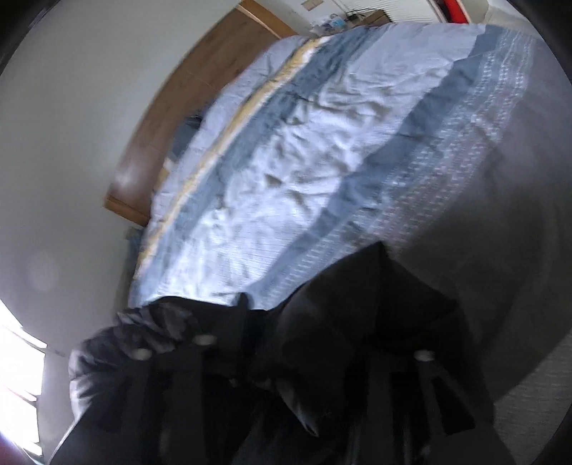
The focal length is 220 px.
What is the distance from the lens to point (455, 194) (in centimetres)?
13.3

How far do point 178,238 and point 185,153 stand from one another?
27.27 inches

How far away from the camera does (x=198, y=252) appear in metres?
0.50

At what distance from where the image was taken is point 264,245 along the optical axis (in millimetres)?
308

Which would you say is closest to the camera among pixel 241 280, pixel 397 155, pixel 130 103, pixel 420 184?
pixel 420 184

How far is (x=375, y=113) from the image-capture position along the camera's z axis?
0.24 meters

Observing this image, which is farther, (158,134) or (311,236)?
(158,134)

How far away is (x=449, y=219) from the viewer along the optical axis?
13.3cm

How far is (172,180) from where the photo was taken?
1150 mm

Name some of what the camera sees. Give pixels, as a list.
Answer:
- black puffer jacket (321, 339)

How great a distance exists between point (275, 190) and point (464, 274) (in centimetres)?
28.7

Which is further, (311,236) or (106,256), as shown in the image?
(106,256)

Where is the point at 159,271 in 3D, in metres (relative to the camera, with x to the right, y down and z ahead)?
(-0.478, 0.118, 0.754)

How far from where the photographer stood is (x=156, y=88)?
1.00m

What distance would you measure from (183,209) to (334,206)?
29.59 inches

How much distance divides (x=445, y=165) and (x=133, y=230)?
6.815 feet

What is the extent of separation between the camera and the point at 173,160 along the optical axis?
1.23m

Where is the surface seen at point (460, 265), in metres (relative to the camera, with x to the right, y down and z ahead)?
(0.124, 0.017, 0.116)
